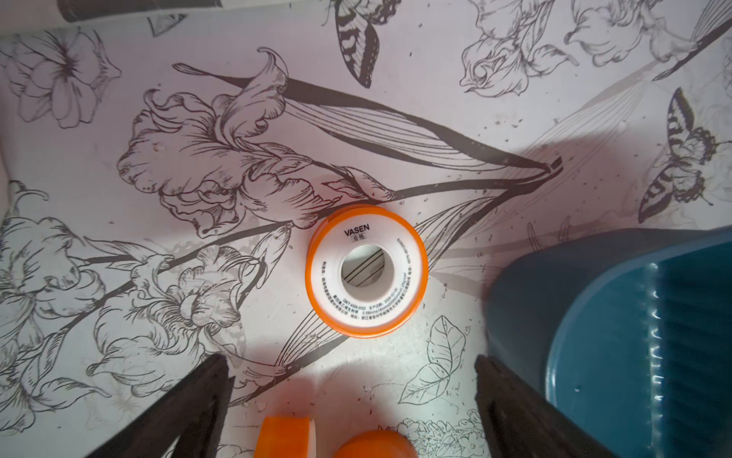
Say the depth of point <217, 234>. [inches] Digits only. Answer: 6.0
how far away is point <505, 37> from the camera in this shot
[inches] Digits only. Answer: 6.3
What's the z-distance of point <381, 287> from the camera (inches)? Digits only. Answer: 6.0
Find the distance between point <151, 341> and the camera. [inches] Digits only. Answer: 6.1
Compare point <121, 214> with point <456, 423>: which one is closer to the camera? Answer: point <121, 214>
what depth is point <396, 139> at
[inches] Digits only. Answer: 6.3
